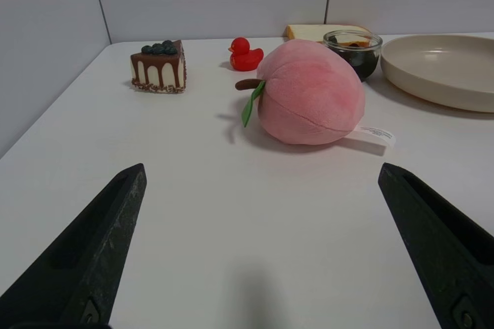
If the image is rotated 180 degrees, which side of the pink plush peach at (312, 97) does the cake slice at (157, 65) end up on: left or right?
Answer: Right.
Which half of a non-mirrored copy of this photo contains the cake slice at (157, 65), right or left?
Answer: Left.
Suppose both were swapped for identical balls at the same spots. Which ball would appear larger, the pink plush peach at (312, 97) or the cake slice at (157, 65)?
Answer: The pink plush peach.
